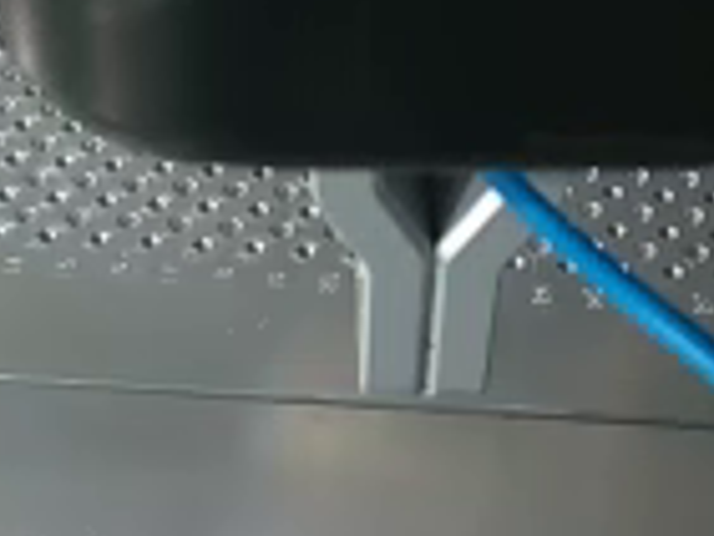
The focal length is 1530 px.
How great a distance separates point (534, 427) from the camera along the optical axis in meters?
0.54

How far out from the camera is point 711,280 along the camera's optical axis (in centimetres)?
58.6

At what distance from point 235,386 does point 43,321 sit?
7.7 cm

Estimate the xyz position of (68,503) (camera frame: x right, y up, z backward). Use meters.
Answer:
(-0.096, -0.079, -0.509)

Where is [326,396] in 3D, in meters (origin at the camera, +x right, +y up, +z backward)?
(-0.011, -0.046, -0.542)

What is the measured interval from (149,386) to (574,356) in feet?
0.51

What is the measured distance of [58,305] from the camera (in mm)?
564

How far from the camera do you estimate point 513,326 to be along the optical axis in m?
0.57

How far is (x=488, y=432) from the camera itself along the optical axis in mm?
536

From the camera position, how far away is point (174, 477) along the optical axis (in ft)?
1.70

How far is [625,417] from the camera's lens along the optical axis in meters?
0.54

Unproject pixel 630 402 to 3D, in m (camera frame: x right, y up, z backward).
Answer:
(0.097, -0.048, -0.547)

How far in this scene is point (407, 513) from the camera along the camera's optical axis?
513 millimetres

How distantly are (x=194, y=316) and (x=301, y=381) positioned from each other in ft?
0.16

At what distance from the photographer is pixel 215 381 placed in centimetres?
54.4
